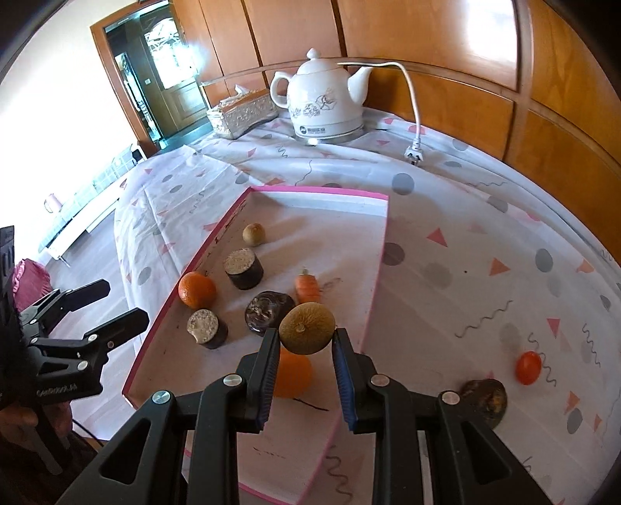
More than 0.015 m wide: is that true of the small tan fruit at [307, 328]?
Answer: yes
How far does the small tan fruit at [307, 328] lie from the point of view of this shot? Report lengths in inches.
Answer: approximately 4.4 in
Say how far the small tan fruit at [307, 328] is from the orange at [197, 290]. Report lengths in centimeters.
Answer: approximately 14.5 cm
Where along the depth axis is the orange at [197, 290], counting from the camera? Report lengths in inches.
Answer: approximately 8.3 in
